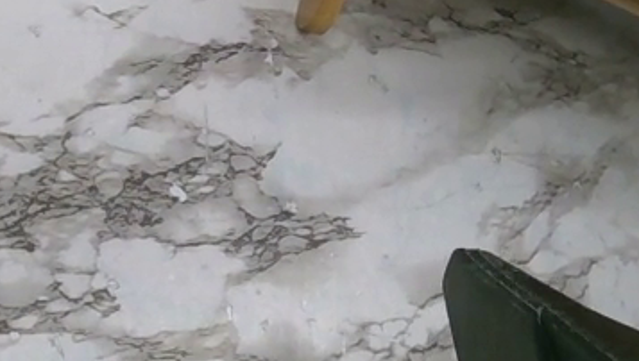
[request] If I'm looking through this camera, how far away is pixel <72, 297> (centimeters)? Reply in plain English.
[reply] The depth is 31 centimetres.
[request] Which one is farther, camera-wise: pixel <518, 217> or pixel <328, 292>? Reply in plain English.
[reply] pixel <518, 217>
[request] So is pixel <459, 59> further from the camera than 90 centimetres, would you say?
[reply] No.
